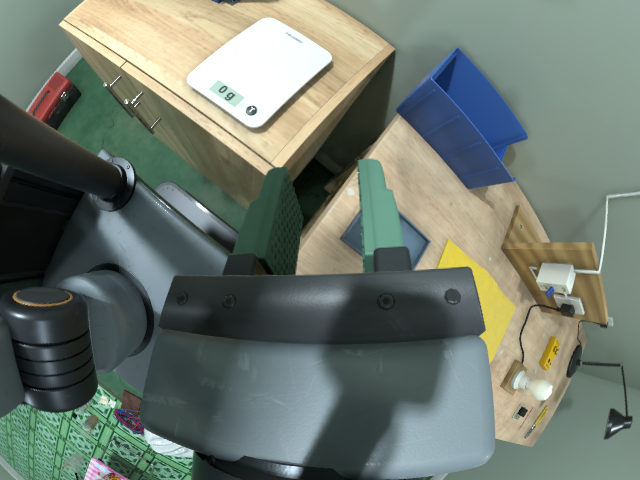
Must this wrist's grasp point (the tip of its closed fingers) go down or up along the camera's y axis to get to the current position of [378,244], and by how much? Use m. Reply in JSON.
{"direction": "down", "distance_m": 0.026}

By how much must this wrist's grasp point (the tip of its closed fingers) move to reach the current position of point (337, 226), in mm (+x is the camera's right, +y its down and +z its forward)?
(24, 3, 276)

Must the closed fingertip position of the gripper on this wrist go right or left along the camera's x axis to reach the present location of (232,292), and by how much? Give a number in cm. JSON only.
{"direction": "left", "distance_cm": 2.9}

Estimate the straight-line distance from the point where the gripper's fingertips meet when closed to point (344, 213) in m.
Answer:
0.282

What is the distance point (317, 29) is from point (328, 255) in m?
0.455

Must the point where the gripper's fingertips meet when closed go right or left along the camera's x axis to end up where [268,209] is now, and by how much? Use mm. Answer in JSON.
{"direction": "left", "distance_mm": 24}

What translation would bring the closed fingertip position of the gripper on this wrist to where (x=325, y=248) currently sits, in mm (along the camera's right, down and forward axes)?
(5, 38, 271)

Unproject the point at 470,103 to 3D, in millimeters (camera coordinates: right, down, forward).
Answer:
(322, -292, 430)

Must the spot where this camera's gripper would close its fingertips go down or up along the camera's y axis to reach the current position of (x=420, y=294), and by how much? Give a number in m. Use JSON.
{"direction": "down", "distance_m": 0.038}

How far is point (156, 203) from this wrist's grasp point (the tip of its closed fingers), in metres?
0.324

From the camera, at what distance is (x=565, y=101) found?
0.881 feet

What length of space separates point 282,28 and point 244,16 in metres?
0.098

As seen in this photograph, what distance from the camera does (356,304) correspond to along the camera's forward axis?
6.3cm

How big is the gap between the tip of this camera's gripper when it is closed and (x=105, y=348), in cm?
33.0

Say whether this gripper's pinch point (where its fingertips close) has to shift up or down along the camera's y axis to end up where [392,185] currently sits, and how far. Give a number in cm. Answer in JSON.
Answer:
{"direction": "up", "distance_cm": 7.1}

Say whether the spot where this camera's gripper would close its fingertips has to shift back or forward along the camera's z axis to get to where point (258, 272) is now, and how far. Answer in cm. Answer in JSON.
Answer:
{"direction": "back", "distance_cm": 4.3}

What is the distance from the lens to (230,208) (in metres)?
1.122

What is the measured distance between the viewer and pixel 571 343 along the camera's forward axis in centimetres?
67.0

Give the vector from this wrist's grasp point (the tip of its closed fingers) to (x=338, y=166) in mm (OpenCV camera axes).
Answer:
(82, -315, 1023)

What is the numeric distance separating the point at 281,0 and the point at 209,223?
2.419ft
